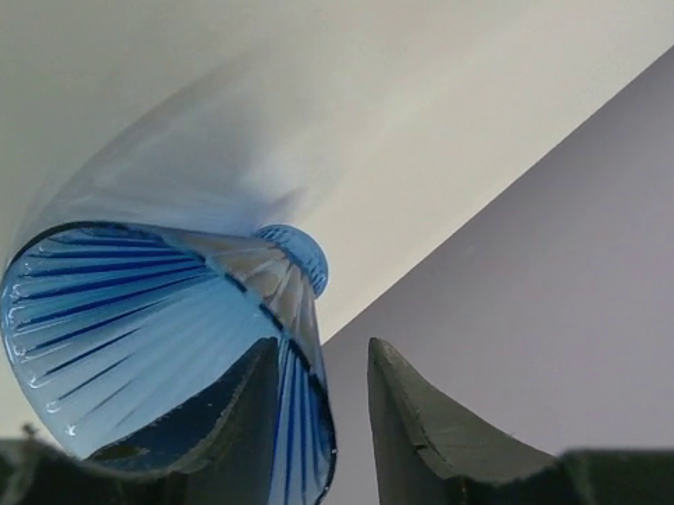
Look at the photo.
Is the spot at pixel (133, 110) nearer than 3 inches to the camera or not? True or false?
False
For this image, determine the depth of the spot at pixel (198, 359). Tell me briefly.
About 6.8 inches from the camera.
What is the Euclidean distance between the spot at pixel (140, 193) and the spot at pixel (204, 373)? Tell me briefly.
Roughly 2.5 inches in a straight line.
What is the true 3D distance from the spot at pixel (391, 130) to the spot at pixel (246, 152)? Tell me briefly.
The distance is about 2.8 inches.
